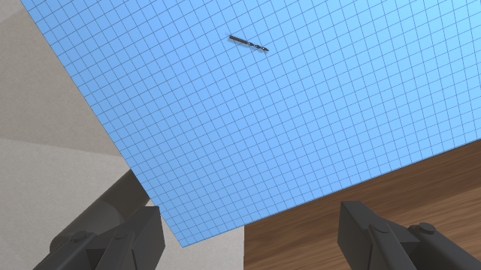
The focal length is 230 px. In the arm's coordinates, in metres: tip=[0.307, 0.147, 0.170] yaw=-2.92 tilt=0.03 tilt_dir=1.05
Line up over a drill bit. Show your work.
Drill bit: at (246, 42)
Spot straight below the gripper: (248, 115)
Gap right in the image ≈ 0.000 m
Gap up in the image ≈ 0.093 m
Image right, in the arm's axes = (cos(yaw), sin(yaw)) = (cos(-2.92), sin(-2.92)) = (-0.976, -0.220)
Image up, in the arm's axes = (-sin(yaw), cos(yaw)) = (0.220, -0.976)
Move = gap right * image right + gap up * image up = 0.000 * (-0.976, -0.220) + 0.093 * (0.220, -0.976) = (0.020, -0.091) m
New position = tip + move = (0.307, 0.147) + (0.020, -0.091) = (0.327, 0.056) m
Length of the move = sqrt(0.020^2 + (-0.091)^2) = 0.093 m
Already lined up (within 0.02 m)? 0.093 >= 0.02, so no
